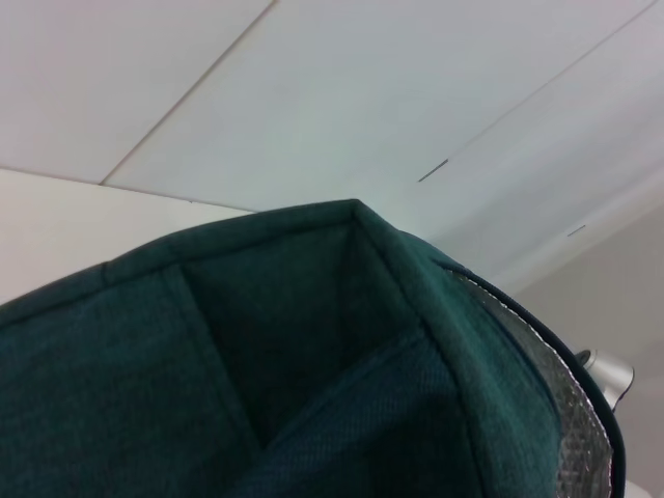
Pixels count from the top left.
**Give the 3D distance separating the spot at pixel 222,107 and the spot at pixel 230,142.
a: 1.9 inches b: 1.3 inches c: 2.7 inches**
a: 1.9 inches

**Give the 3D distance separating the spot at pixel 66,131 and the spot at pixel 62,45.
a: 3.0 inches b: 5.3 inches c: 9.2 inches**
a: 3.0 inches

**Give the 3D distance separating the spot at pixel 420,107 and the spot at pixel 554,317.
a: 42.5 inches b: 83.6 inches c: 164.3 inches**
a: 42.5 inches

**Depth estimate for the spot at pixel 62,45, please.
a: 13.9 inches b: 31.7 inches c: 21.0 inches d: 47.9 inches**
a: 13.9 inches

**Distance from camera to the spot at pixel 277,197: does it exceed 14 inches?
a: No b: Yes**
b: Yes

**Tell me the distance from the viewpoint to the spot at pixel 66,131.
a: 31.0 inches b: 16.4 inches c: 58.4 inches**
b: 16.4 inches

**Say which is nearer to the lens: the spot at pixel 420,107 or the spot at pixel 554,317.
a: the spot at pixel 554,317 b: the spot at pixel 420,107**
b: the spot at pixel 420,107

